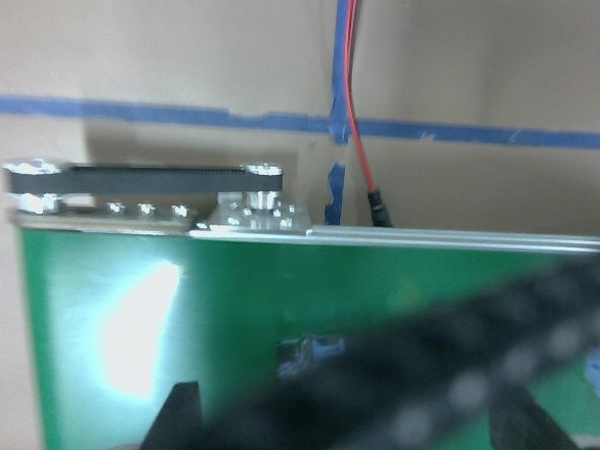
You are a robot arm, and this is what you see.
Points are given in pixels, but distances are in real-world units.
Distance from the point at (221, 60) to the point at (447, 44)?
around 13 cm
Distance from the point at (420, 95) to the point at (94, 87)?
around 18 cm
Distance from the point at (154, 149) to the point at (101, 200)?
around 7 cm
